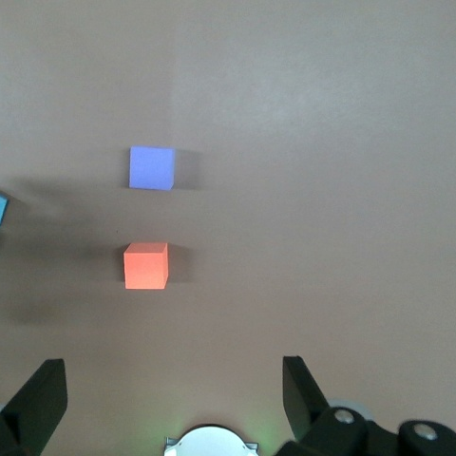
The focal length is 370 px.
Reading the photo row by row from the top, which of the orange block @ x=146, y=266 or the blue block @ x=151, y=163 would you reach first?
Answer: the blue block
Would a person facing the camera need to reach to their left to get the blue block @ x=151, y=163?
Answer: no
If this photo were flipped top-to-bottom, on which side of centre would the blue block @ x=151, y=163 be: left or right?
Answer: left
